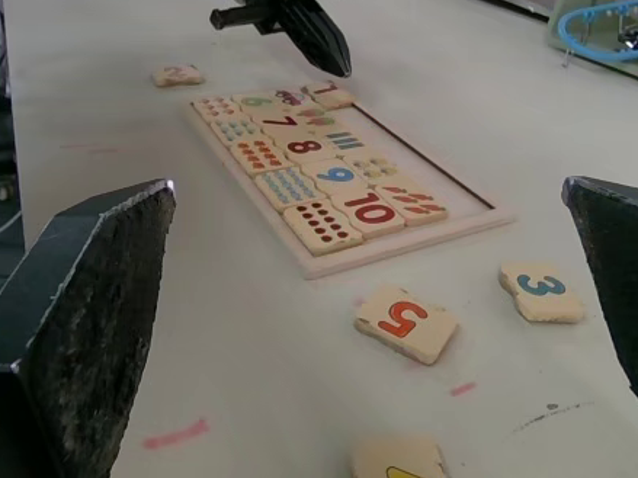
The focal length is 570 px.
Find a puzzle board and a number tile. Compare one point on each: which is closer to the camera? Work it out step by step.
Puzzle board: pixel (381, 223), depth ≈ 28.2 cm
Number tile: pixel (417, 327), depth ≈ 22.0 cm
Compare the depths: 22.0 < 28.2
Answer: number tile
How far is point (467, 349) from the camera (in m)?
0.219
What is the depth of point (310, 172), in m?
0.321
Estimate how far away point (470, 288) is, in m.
0.251
